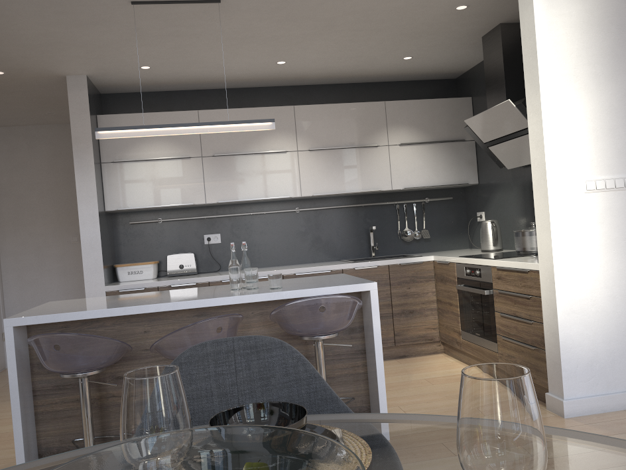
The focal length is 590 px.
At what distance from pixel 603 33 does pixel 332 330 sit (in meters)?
2.26

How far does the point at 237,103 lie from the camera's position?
5357mm

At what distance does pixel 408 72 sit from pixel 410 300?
2044 mm

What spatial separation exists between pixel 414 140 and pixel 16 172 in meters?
4.12

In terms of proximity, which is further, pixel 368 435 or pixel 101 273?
pixel 101 273

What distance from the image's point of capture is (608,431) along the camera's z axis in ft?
9.84

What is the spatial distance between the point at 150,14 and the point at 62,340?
1.99m

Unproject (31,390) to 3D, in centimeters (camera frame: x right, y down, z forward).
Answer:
(-143, 79, 298)

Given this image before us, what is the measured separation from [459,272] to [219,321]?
237 cm

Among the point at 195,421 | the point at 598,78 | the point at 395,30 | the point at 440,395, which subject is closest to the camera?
the point at 195,421

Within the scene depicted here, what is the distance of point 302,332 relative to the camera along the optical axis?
285cm

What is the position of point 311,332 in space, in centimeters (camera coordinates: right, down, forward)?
(-1, 47, 283)

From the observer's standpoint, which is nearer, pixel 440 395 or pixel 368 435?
pixel 368 435

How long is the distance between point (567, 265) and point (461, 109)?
2.49 meters

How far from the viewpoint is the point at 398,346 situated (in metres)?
5.01

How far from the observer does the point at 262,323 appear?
318cm

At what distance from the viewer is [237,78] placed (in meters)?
5.03

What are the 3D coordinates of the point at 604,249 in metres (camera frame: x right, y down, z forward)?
(1.63, 0.08, 3.31)

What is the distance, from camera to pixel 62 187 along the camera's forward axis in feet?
20.5

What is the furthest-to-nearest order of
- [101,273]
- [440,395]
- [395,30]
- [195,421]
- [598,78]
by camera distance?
[101,273]
[395,30]
[440,395]
[598,78]
[195,421]

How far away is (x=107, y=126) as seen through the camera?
486cm

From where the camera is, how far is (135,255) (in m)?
5.20

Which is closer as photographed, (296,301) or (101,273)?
(296,301)
